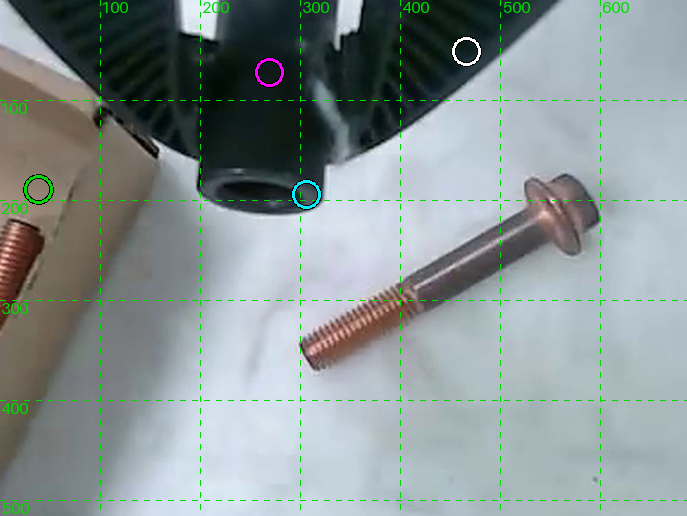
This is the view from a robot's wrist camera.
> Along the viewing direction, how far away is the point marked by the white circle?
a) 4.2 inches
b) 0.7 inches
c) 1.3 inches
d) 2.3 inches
a
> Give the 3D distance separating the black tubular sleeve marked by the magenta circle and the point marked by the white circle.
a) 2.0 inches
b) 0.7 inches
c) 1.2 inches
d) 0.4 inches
c
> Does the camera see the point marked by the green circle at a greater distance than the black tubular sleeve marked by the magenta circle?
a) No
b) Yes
b
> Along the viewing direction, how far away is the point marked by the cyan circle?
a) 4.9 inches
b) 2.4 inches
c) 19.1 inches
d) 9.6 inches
a
